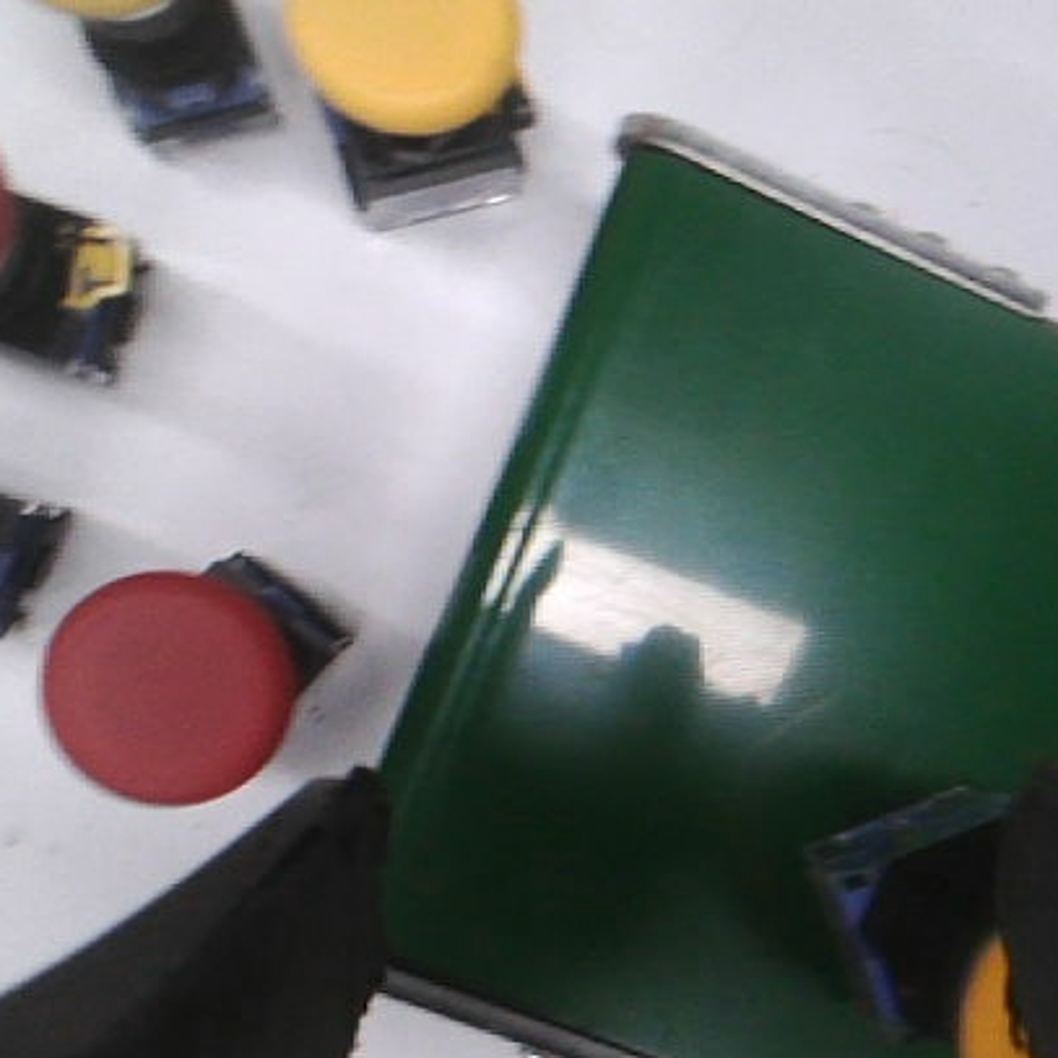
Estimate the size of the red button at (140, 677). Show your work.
Actual size ~ 3.8 cm
Edge pixels: (51, 648), (288, 727)
Apparent size = sqrt((288 - 51)**2 + (727 - 648)**2) = 250 px
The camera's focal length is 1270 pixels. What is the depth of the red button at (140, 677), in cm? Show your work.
Distance = focal length * actual size / apparent size = 1270 * 3.8 / 250 = 19.3 cm
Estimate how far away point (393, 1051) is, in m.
0.282
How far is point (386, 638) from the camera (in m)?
0.283
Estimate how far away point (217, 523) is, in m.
0.277
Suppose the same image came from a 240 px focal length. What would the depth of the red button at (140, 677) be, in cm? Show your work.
Distance = focal length * actual size / apparent size = 240 * 3.8 / 250 = 3.6 cm
